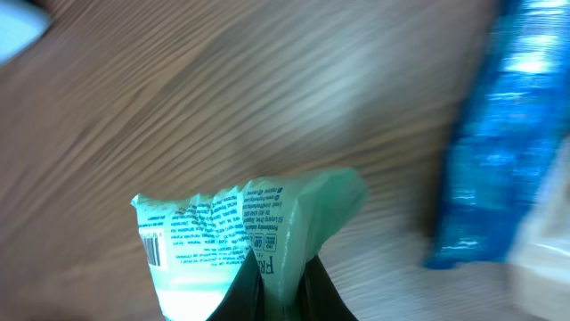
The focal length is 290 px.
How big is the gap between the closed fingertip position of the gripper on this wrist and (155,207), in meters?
0.06

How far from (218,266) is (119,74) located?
0.739 feet

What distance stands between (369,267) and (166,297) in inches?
6.57

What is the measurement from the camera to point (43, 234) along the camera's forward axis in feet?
1.06

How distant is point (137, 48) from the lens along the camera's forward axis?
0.25 m

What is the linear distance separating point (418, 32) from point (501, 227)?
139 millimetres

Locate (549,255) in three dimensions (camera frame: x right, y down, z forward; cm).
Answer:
(17.4, 6.3, 18.7)

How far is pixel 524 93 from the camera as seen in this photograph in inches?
6.63

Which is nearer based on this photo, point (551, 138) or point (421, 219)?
point (551, 138)

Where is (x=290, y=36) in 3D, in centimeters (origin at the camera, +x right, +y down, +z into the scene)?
(0.6, -9.1, 21.2)

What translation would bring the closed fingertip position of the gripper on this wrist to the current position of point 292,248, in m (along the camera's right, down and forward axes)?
(0.003, -0.011, -0.017)

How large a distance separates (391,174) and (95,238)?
0.30 m

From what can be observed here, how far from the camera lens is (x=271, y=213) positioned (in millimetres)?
83

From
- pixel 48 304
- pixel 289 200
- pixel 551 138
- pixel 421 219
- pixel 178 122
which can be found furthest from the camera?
pixel 48 304

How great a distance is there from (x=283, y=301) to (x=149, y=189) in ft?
0.77

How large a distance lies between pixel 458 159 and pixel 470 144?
0.01 meters

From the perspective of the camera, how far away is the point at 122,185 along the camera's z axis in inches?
10.98

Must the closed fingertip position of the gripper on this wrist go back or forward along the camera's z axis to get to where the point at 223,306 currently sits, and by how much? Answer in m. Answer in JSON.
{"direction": "back", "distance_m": 0.035}

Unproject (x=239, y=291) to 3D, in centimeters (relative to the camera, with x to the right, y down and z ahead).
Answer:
(-1.0, 3.0, 6.6)

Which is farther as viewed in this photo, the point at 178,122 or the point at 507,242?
the point at 178,122

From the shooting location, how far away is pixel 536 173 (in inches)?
6.92

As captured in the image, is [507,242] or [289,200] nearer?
[289,200]

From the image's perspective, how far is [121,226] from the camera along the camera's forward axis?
11.39 inches

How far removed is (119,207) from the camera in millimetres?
285

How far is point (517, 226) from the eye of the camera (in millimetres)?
185

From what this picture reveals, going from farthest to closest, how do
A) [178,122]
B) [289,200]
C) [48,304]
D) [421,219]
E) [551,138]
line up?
1. [48,304]
2. [178,122]
3. [421,219]
4. [551,138]
5. [289,200]

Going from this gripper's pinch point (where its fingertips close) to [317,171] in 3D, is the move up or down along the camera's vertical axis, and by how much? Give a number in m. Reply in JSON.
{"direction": "up", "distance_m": 0.025}
